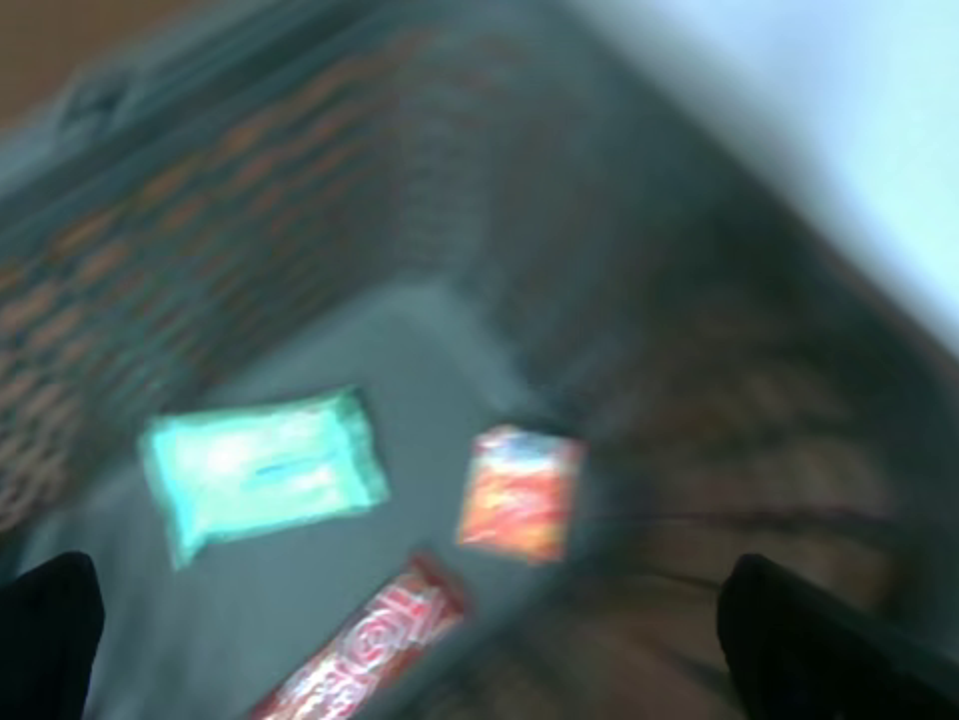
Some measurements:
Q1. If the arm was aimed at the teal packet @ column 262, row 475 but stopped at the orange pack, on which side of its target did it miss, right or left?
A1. Right.

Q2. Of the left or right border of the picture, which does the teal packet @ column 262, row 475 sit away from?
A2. Right.

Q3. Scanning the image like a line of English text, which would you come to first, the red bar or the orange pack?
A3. The red bar.

